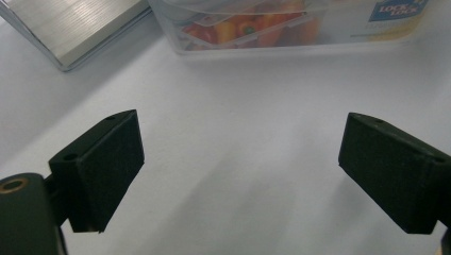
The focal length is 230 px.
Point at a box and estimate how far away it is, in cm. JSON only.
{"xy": [218, 23], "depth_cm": 15.6}
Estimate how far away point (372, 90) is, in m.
0.145
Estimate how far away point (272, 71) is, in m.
0.165
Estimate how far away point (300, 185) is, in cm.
12.4
